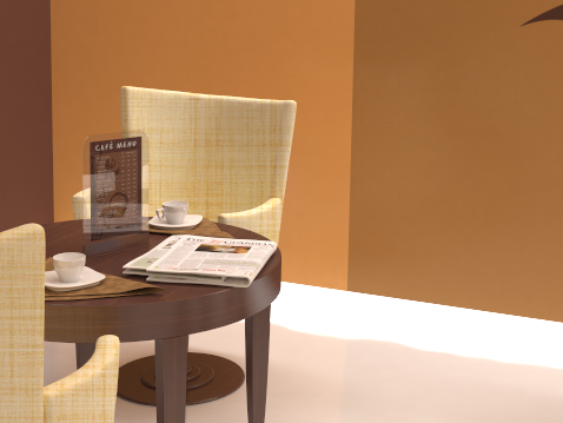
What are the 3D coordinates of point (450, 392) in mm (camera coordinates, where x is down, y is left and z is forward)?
(643, -602, 3734)

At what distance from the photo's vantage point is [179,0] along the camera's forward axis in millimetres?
4601

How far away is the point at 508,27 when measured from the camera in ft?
13.1

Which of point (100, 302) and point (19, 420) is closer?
point (19, 420)

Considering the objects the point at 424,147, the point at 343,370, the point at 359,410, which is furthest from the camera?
the point at 424,147

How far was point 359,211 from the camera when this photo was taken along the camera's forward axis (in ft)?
14.5

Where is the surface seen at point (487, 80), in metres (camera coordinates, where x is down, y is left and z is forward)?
(-0.52, -0.81, 4.07)

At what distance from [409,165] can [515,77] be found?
58 centimetres

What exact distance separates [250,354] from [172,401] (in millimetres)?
564

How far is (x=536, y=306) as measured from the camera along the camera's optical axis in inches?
164

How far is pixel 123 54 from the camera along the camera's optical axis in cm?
479

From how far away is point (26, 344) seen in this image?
6.51 ft

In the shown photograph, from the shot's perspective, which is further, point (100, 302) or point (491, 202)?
point (491, 202)

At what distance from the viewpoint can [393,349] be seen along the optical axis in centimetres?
415

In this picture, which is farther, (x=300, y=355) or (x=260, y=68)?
(x=260, y=68)

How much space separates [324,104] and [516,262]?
103cm

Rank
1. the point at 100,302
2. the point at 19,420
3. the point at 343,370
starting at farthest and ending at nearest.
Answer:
1. the point at 343,370
2. the point at 100,302
3. the point at 19,420

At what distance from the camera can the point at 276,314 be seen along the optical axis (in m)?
4.55

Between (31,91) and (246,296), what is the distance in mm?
2497

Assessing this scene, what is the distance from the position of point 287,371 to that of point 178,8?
1696mm

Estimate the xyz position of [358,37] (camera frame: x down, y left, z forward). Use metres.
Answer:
(-0.72, -0.32, 4.27)

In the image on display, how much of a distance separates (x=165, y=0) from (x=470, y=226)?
167 cm

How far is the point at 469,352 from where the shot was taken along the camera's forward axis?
4.10 m
